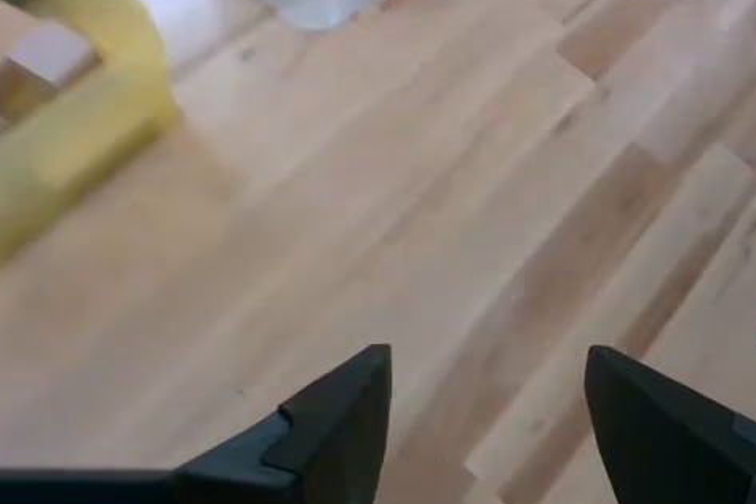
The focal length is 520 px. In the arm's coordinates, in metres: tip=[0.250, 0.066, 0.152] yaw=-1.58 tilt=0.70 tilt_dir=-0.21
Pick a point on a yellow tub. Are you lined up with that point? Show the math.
Yellow tub: pixel (58, 154)
Going straight down, the gripper lands at: (417, 423)
Offset right in the image ≈ -0.173 m
Offset up in the image ≈ 0.114 m
Image right, in the arm's axes = (cos(yaw), sin(yaw)) = (cos(-1.58), sin(-1.58)) = (-0.009, -1.000)
Image up, in the arm's axes = (-sin(yaw), cos(yaw)) = (1.000, -0.009)
Move = offset right * image right + offset up * image up = -0.173 * (-0.009, -1.000) + 0.114 * (1.000, -0.009) = (0.116, 0.172) m
Target = tip + move = (0.250, 0.066) + (0.116, 0.172) = (0.366, 0.238) m
Length of the move = sqrt(0.116^2 + 0.172^2) = 0.207 m
Lined up (within 0.02 m)? 0.207 >= 0.02, so no
